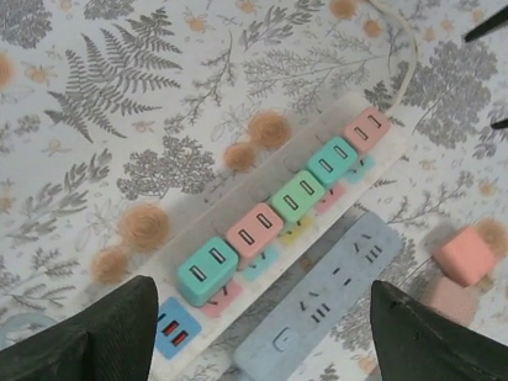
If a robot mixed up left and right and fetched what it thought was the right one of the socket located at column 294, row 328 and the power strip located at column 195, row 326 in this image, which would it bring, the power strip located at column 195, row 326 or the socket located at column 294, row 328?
the power strip

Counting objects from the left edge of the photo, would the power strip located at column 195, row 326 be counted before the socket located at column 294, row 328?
yes

